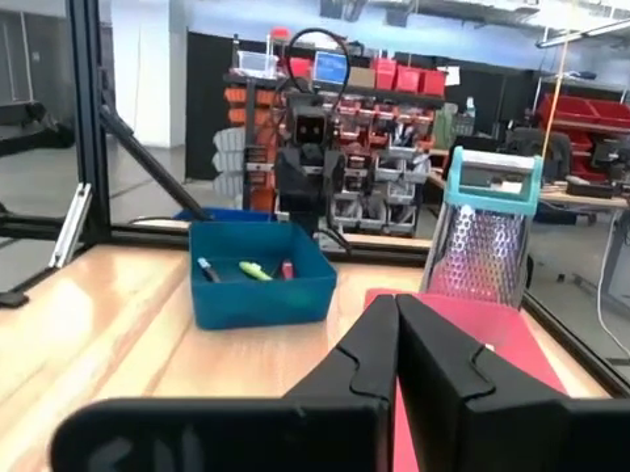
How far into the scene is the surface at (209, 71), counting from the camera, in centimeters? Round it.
369

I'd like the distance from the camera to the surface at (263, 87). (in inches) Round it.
95

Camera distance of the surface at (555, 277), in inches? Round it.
115

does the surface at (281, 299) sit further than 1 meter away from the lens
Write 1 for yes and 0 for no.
0

